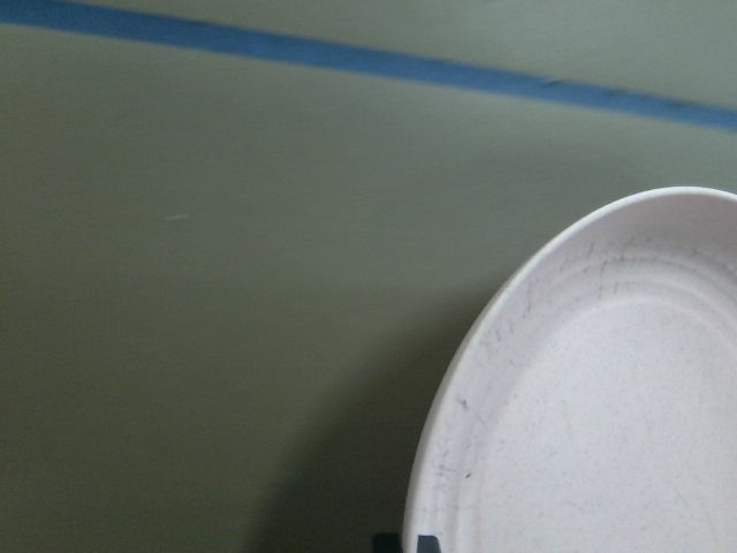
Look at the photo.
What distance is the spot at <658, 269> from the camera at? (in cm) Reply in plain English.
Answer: The spot at <658, 269> lies at roughly 20 cm from the camera.
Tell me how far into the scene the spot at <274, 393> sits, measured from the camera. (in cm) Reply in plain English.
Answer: The depth of the spot at <274, 393> is 19 cm.
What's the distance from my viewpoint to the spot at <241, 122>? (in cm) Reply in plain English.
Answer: The estimated depth of the spot at <241, 122> from the camera is 18 cm.
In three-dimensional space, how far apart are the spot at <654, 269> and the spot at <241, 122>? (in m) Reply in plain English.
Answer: The estimated distance from the spot at <241, 122> to the spot at <654, 269> is 0.16 m.
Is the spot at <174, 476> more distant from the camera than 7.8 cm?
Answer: Yes
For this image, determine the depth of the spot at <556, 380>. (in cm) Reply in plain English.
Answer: The distance from the camera to the spot at <556, 380> is 19 cm.
